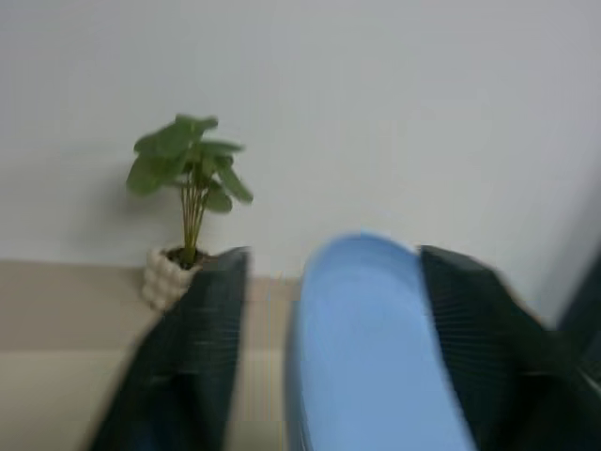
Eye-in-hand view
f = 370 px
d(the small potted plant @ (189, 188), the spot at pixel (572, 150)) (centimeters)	87.5
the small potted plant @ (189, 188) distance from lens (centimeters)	51.1
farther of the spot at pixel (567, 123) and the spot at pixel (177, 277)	spot at pixel (567, 123)
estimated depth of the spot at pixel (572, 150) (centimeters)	86.8
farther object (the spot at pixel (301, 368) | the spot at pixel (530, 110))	spot at pixel (530, 110)
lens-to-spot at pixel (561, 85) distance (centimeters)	80.0
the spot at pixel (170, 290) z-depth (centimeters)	50.0
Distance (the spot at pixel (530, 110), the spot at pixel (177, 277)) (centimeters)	78.5
